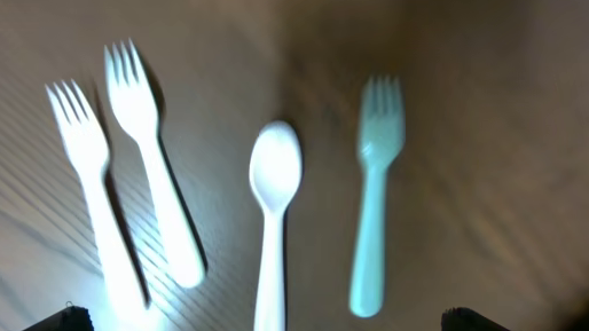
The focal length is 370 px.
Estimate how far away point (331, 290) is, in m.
0.265
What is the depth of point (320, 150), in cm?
24.7
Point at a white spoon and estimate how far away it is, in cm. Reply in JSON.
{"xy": [275, 166], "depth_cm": 24.0}
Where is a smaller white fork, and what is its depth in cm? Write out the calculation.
Pixel: (84, 139)
Edges: (67, 84), (137, 319)
Apparent size = √((137 - 67)² + (319 - 84)²) = 245 px
True size ≈ 16.6 cm
Distance = focal length × true size / apparent size = 370 × 16.6 / 245 = 25.1 cm
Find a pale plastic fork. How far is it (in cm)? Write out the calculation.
Pixel: (127, 83)
Edges: (114, 45), (191, 286)
Apparent size = √((191 - 114)² + (286 - 45)²) = 253 px
True size ≈ 16.5 cm
Distance = focal length × true size / apparent size = 370 × 16.5 / 253 = 24.1 cm
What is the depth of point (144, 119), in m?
0.235
